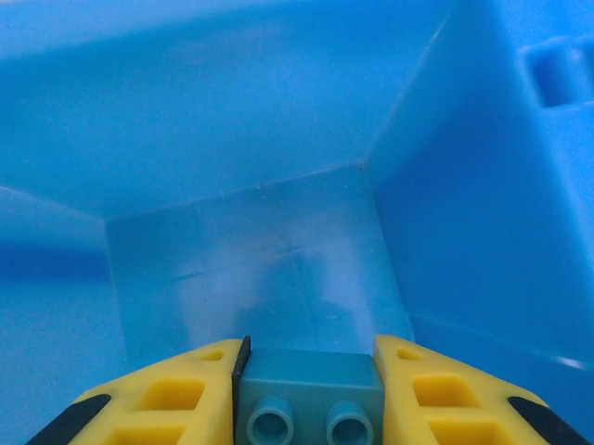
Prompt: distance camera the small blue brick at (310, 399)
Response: 2.9 in

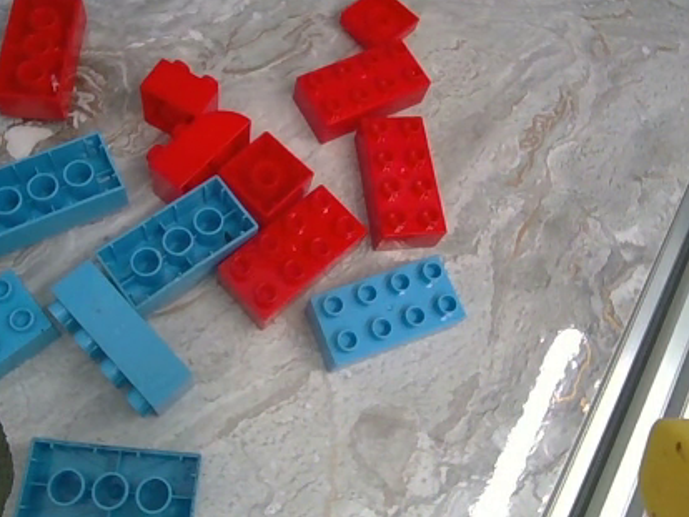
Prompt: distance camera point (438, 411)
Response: 11.7 in

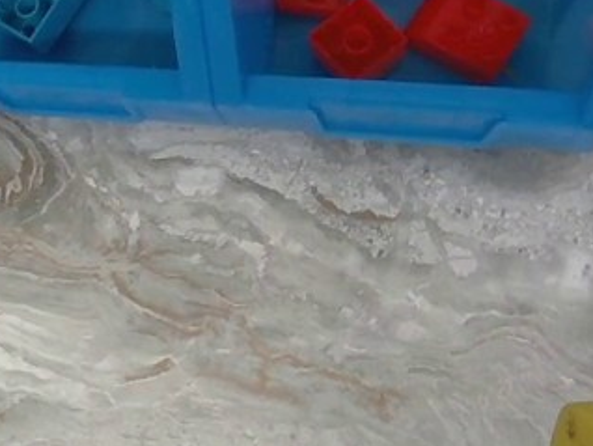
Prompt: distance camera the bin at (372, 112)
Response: 11.9 in

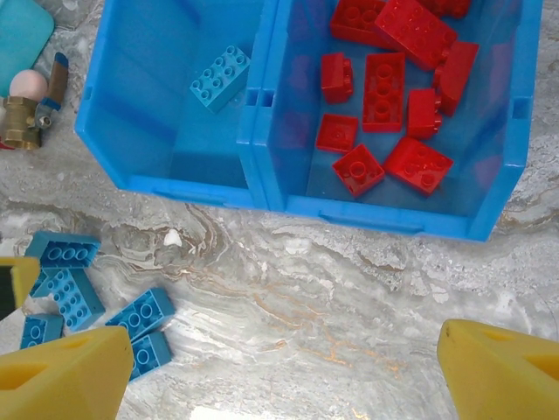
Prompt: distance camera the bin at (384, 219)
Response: 9.5 in

